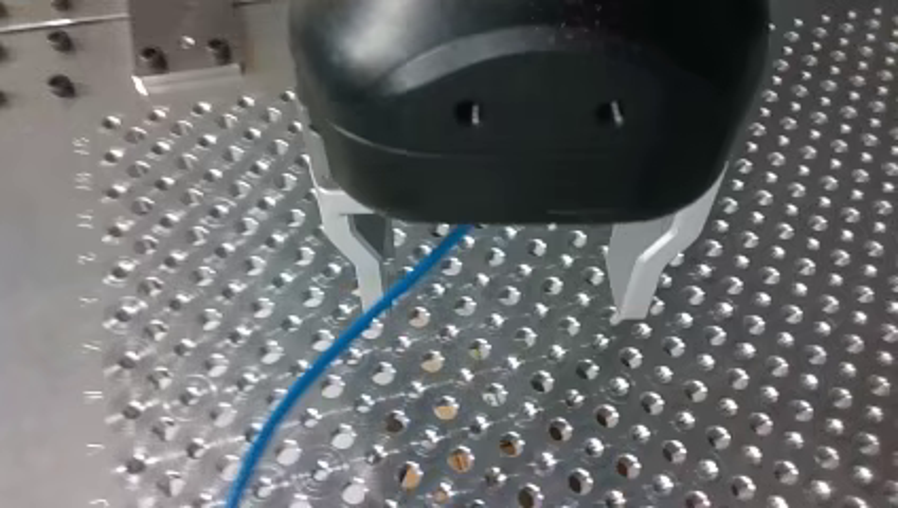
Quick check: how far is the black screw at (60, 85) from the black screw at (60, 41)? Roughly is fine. 32mm
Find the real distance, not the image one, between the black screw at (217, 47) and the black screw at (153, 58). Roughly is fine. 29mm
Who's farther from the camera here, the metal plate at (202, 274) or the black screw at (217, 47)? the black screw
